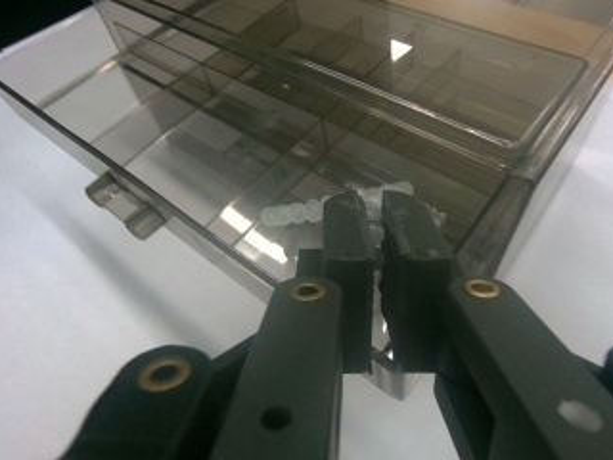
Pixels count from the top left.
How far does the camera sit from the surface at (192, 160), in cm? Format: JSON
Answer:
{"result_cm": 28.6}
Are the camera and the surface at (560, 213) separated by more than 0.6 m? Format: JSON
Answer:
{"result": false}
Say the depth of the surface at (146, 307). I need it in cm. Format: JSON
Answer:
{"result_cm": 22.6}
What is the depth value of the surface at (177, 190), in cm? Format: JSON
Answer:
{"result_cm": 27.0}
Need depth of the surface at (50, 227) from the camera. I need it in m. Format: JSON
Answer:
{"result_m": 0.268}
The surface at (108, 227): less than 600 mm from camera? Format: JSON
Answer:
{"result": true}
